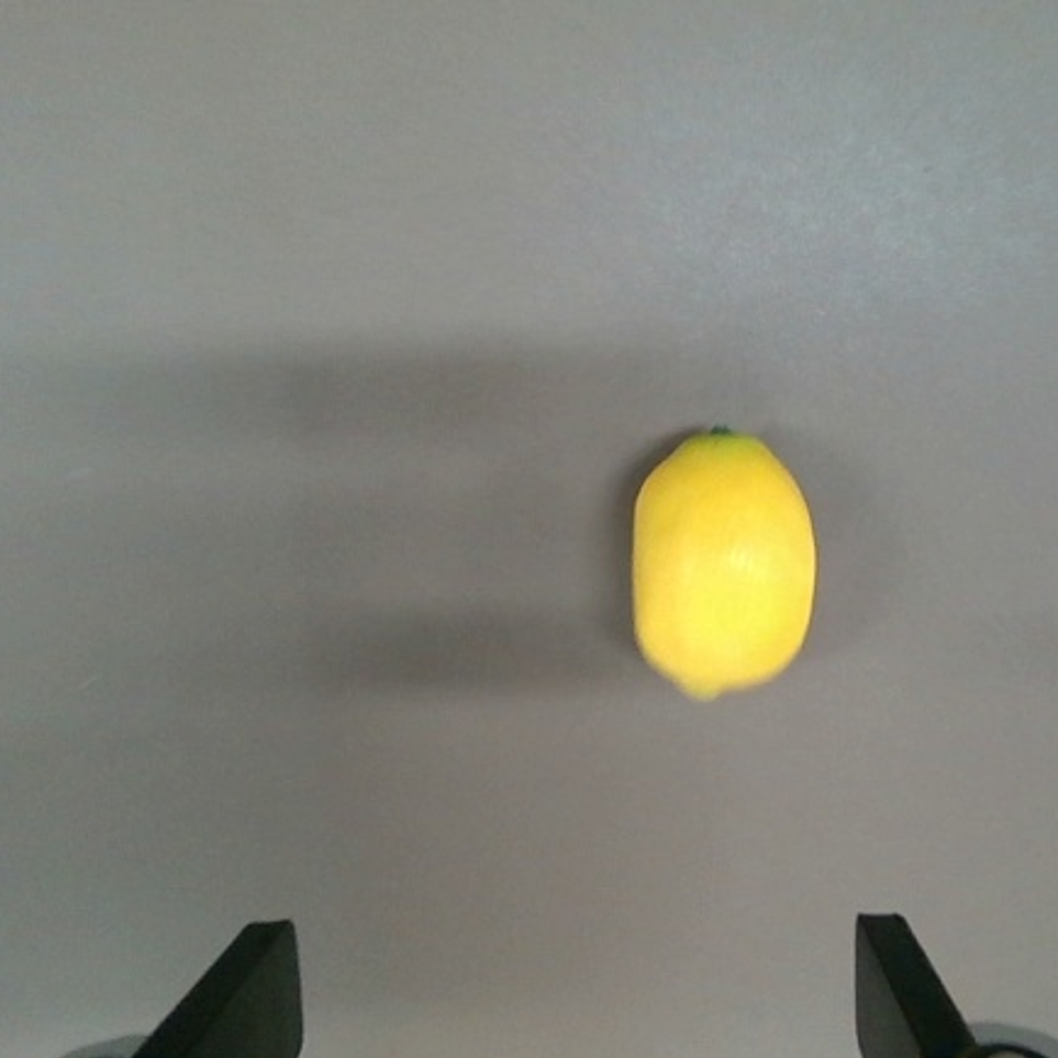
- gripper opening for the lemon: 6 cm
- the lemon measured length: 8 cm
